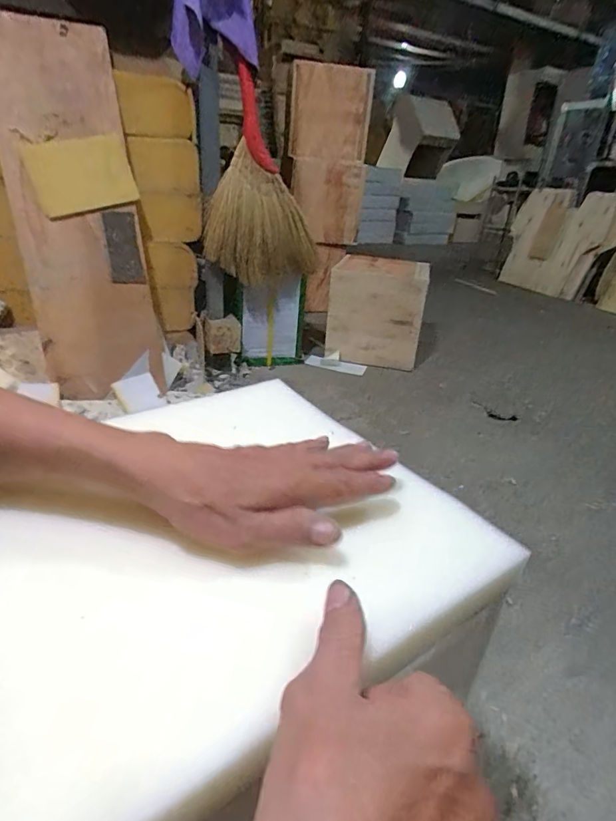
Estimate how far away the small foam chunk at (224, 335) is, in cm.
132.9
